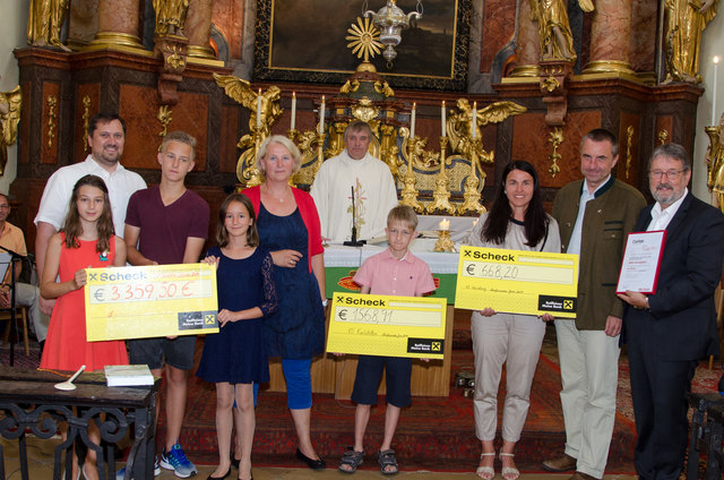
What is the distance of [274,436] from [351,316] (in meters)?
1.01

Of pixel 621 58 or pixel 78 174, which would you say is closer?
pixel 78 174

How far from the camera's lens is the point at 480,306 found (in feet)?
13.3

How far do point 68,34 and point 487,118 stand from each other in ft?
17.1

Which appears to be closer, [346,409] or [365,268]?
[365,268]

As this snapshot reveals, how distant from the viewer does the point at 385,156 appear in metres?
7.85

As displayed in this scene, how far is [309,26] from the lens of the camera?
33.7ft

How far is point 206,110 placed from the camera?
345 inches

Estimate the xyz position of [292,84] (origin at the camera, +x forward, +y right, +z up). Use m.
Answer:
(10.20, -0.96, 2.14)

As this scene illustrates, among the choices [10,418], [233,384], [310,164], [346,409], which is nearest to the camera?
[10,418]

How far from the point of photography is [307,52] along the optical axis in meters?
10.3

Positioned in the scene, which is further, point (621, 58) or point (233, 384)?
point (621, 58)

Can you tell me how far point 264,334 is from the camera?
409 cm

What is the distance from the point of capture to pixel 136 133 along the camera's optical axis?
8281mm

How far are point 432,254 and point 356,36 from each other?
5.89 meters

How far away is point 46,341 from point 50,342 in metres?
0.07

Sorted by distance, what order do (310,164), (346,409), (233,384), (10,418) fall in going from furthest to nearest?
1. (310,164)
2. (346,409)
3. (233,384)
4. (10,418)

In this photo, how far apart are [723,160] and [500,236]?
4666 millimetres

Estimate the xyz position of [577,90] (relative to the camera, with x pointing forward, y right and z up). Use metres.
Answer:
(8.77, 2.55, 1.78)

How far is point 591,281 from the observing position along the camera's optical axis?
13.2ft

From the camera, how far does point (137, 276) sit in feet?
11.7

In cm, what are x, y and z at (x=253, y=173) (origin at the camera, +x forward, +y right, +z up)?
(697, -102, 62)

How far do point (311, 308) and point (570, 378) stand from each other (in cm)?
152
